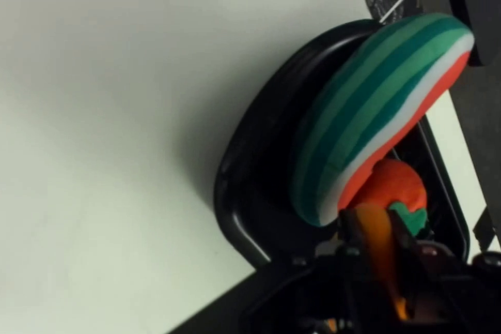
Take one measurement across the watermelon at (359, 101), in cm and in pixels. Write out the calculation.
True size ~ 4.5 cm
Opposite edges: (331, 77), (401, 137)
Apparent size = sqrt((401 - 331)**2 + (137 - 77)**2) = 92 px
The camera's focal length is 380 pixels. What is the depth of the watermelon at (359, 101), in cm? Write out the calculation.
Depth = focal length * true size / apparent size = 380 * 4.5 / 92 = 18.6 cm
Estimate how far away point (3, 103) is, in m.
0.139
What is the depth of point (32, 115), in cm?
14.5
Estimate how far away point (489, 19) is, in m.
0.372
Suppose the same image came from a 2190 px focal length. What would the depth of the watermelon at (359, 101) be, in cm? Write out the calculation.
Depth = focal length * true size / apparent size = 2190 * 4.5 / 92 = 107.1 cm
